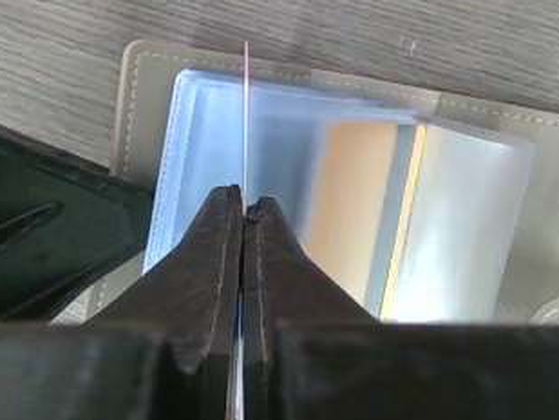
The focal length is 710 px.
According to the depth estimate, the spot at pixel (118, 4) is 23.5 centimeters from the camera.
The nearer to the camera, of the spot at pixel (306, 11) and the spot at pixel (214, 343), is the spot at pixel (214, 343).
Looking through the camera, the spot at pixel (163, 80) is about 23.5 centimeters away.
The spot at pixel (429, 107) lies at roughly 21.4 centimeters from the camera.
